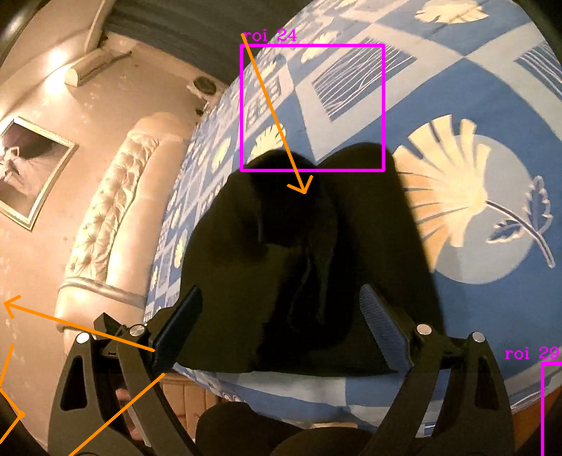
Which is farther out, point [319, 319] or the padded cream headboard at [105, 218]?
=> the padded cream headboard at [105, 218]
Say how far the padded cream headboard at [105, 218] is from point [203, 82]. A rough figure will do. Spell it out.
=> two thousand one hundred eighty-eight millimetres
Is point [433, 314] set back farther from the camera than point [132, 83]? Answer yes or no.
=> no
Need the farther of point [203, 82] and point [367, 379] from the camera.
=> point [203, 82]
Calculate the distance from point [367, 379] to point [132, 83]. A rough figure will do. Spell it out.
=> three thousand one hundred thirty-five millimetres
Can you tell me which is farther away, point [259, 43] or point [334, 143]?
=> point [259, 43]
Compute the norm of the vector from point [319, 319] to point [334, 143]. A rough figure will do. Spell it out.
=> one hundred eighty-six millimetres
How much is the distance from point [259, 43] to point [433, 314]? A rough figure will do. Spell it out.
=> three thousand one hundred twelve millimetres
